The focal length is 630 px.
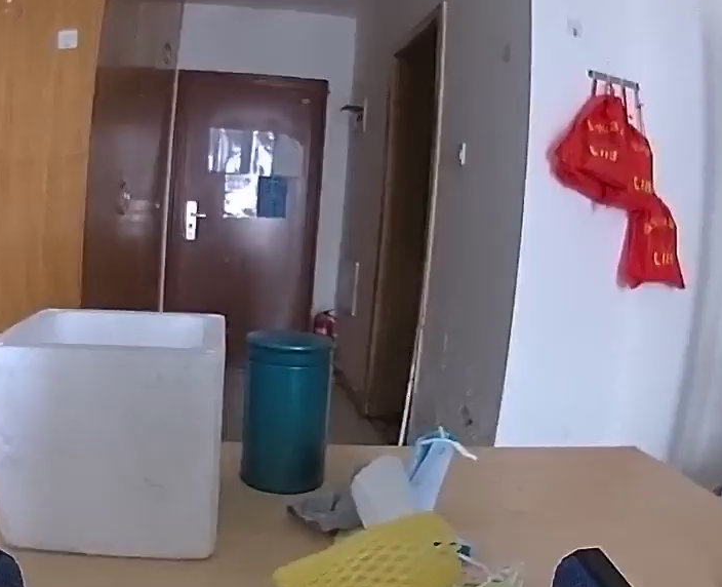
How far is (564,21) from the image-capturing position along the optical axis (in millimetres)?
1804

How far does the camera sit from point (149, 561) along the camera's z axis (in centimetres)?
41.7

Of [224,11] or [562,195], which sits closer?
[562,195]

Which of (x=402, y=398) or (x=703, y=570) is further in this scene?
(x=402, y=398)

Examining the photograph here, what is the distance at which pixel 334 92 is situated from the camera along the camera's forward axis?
429.3 centimetres

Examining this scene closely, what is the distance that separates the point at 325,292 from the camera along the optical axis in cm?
442.5

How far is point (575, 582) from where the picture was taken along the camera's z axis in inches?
3.87

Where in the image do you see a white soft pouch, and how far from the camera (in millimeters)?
[379,492], 466 millimeters

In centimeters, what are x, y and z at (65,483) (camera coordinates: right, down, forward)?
(-21.0, 13.3, 39.9)

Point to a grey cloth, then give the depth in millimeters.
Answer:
(322, 510), 511 millimeters

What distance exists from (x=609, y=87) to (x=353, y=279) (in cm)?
229.6

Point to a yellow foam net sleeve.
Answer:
(365, 574)

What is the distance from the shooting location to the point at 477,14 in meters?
2.191

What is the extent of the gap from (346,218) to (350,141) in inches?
21.07

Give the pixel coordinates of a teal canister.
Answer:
(287, 411)

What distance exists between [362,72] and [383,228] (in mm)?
1283

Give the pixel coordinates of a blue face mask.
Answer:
[433, 464]

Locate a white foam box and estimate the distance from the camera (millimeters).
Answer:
(110, 438), 403 millimeters

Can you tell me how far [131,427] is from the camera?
1.330 feet

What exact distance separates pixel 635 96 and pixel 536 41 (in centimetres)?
39.0

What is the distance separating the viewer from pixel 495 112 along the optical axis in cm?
205.1

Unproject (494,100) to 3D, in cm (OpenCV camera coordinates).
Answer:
(46.4, -66.3, 206.1)

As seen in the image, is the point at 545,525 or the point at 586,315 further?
the point at 586,315
